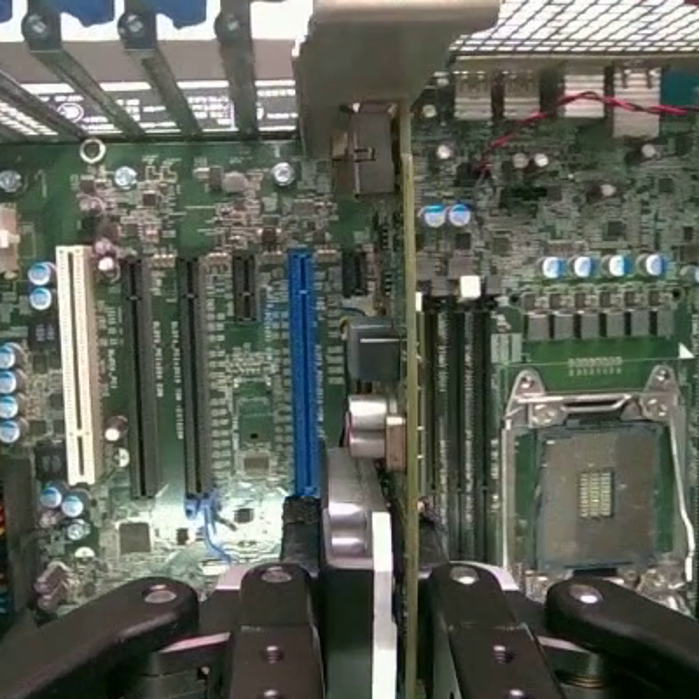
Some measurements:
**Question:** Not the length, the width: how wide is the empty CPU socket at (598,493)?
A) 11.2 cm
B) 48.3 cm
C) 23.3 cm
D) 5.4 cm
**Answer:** D

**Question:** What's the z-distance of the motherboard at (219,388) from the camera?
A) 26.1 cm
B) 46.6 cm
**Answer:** A

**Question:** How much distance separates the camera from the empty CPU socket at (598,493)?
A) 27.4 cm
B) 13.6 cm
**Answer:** A

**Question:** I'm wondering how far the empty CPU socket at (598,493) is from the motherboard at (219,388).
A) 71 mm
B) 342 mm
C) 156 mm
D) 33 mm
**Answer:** C

